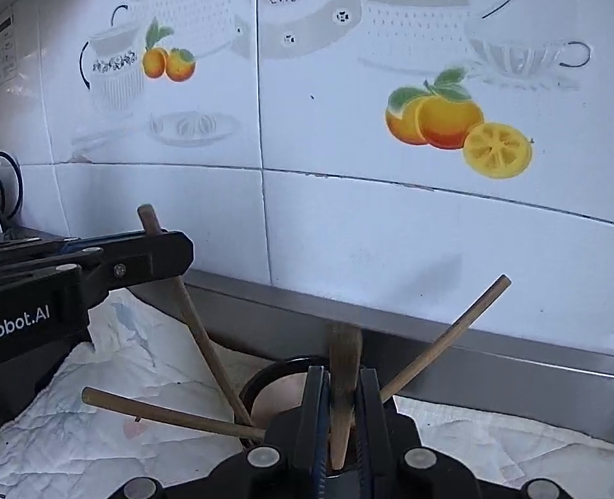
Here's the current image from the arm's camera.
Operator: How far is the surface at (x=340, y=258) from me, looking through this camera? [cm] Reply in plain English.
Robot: The z-distance from the camera to the surface at (x=340, y=258) is 32.3 cm.
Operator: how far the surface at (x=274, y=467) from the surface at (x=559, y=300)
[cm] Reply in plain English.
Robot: The surface at (x=274, y=467) and the surface at (x=559, y=300) sit about 26.7 cm from each other.
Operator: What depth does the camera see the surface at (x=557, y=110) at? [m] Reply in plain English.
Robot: The surface at (x=557, y=110) lies at roughly 0.205 m from the camera.
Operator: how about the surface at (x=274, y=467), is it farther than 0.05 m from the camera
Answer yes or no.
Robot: Yes.
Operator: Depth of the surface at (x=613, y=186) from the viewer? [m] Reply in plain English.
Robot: Relative to the camera, the surface at (x=613, y=186) sits at a depth of 0.205 m.
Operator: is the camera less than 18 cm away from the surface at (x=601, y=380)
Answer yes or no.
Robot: No.
